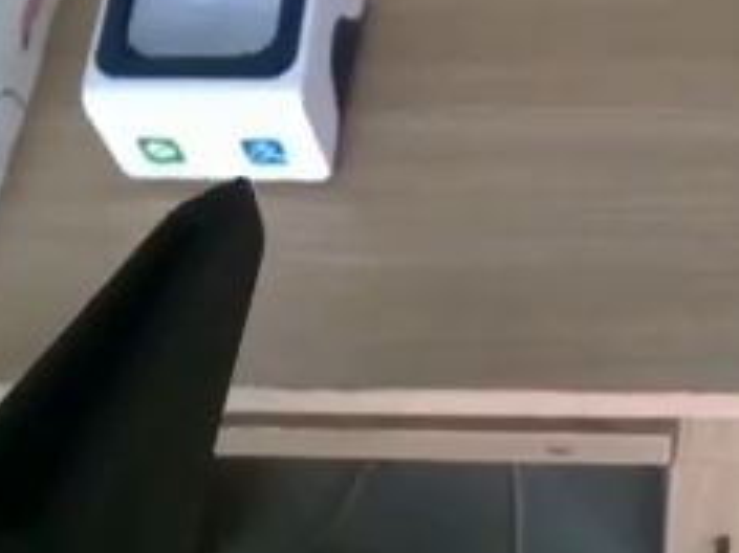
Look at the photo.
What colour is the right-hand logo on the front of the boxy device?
Blue
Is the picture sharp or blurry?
Somewhat blurry and soft
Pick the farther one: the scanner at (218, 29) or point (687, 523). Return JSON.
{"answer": "point (687, 523)"}
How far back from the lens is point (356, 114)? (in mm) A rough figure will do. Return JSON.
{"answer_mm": 455}
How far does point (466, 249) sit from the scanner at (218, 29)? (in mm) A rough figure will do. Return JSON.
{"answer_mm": 138}
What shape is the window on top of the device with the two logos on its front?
It looks like a rectangle with rounded corners.
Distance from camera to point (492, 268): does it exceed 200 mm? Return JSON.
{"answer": true}
